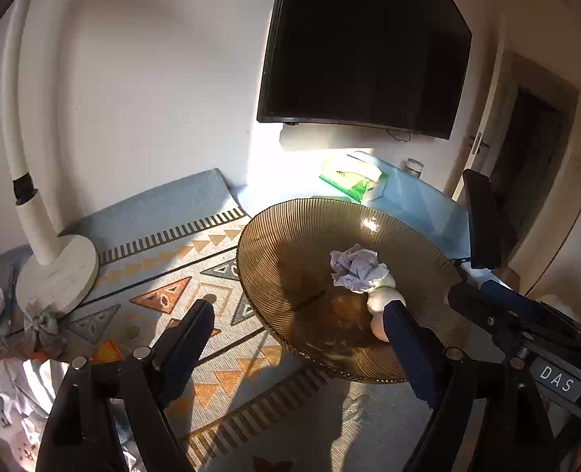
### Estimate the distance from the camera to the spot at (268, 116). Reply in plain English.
Around 32.4 centimeters.

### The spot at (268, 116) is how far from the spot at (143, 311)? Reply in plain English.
Around 30.4 centimeters, point to point.

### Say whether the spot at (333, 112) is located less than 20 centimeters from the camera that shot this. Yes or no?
no

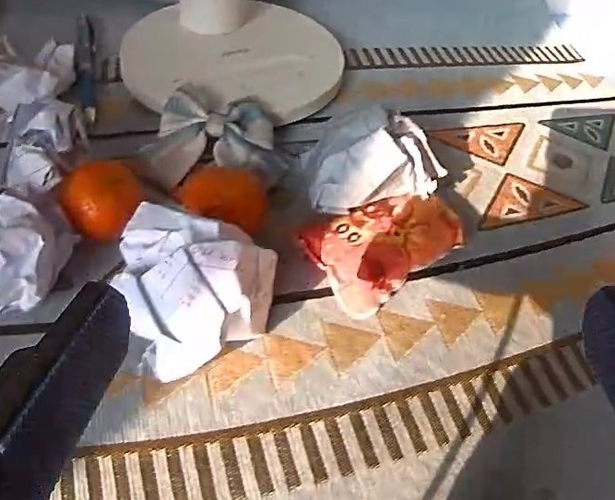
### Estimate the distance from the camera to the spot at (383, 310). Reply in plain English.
Around 26.4 centimeters.

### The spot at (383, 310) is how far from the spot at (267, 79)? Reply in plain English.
Around 17.1 centimeters, point to point.

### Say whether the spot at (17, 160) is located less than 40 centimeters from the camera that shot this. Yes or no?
yes

